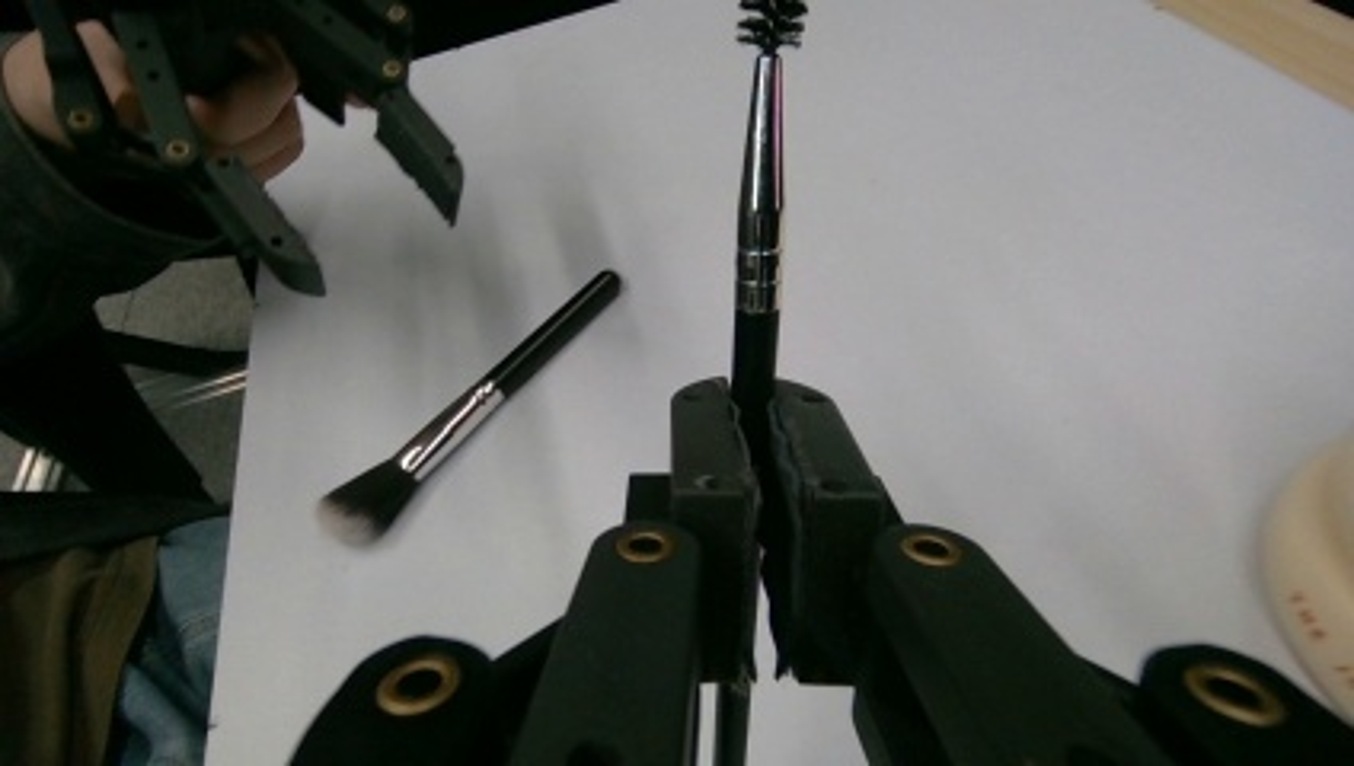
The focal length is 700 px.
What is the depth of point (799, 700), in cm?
19.5
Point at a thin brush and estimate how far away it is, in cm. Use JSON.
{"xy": [359, 509], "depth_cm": 24.4}
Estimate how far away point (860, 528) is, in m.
0.074
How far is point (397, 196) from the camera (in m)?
0.385
